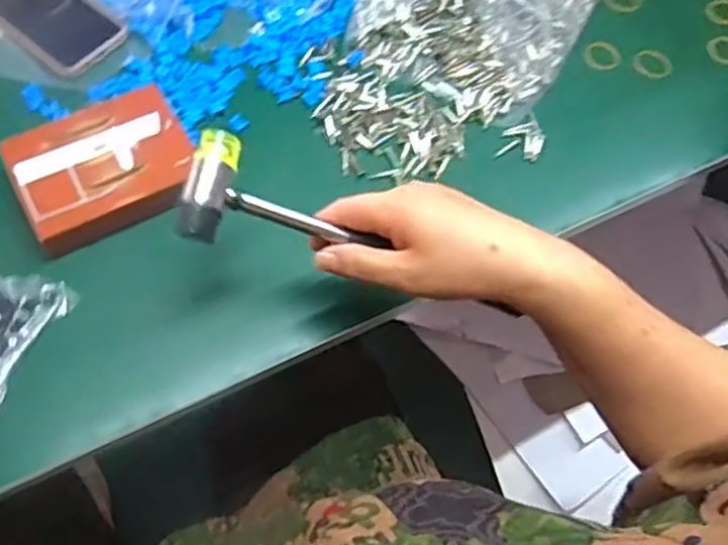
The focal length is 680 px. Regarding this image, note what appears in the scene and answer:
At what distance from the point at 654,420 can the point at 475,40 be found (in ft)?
1.239

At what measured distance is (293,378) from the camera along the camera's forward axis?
0.744 metres

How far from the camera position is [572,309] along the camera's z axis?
42.2 cm

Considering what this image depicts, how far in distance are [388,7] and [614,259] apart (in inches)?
28.33

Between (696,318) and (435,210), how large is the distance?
34.86 inches

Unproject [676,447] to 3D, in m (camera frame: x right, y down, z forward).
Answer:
(0.181, 0.104, 0.443)

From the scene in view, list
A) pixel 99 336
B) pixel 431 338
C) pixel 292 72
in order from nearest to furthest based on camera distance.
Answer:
pixel 99 336 → pixel 292 72 → pixel 431 338

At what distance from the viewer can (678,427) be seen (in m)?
0.439

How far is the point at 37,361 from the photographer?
0.461 m

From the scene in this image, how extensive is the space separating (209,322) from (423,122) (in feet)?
0.857

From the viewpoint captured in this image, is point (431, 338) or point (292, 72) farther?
point (431, 338)

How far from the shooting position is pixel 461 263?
42.4 centimetres

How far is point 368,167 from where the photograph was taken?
0.582 metres

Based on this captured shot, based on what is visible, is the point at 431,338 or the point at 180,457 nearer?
the point at 180,457

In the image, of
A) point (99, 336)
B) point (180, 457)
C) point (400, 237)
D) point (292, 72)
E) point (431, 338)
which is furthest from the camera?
point (431, 338)

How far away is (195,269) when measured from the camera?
498mm

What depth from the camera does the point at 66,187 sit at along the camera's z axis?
1.622 feet

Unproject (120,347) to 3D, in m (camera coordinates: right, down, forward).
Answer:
(-0.180, 0.056, 0.482)

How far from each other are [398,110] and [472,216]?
8.51 inches

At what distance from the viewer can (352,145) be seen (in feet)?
1.931

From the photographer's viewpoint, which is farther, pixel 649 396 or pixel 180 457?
pixel 180 457

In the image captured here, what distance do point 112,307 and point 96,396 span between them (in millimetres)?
66

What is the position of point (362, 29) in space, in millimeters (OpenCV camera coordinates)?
(-4, -226, 647)
